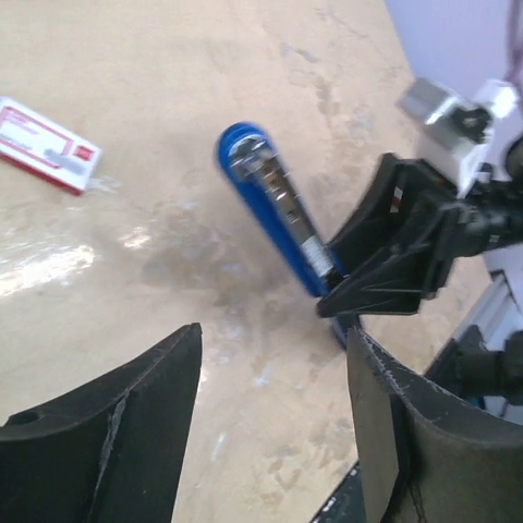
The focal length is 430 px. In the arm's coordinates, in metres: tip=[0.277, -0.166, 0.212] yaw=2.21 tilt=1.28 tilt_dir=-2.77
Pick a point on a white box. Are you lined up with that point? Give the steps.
White box: at (14, 133)
Spot straight below the gripper: (90, 373)
Error right in the image: about -0.076 m
Error up in the image: about 0.149 m
Image right, in the arm's axes = (cos(yaw), sin(yaw)) = (cos(2.21), sin(2.21)) = (-0.597, 0.803)
Image up, in the arm's axes = (-sin(yaw), cos(yaw)) = (-0.803, -0.597)
Move = error right * image right + error up * image up = -0.076 * (-0.597, 0.803) + 0.149 * (-0.803, -0.597) = (-0.074, -0.150) m
Goal = tip + move = (0.277, -0.166) + (-0.074, -0.150) = (0.203, -0.316) m
Distance to move = sqrt((-0.074)^2 + (-0.150)^2) = 0.167 m
Lined up (within 0.02 m)? 0.167 >= 0.02, so no
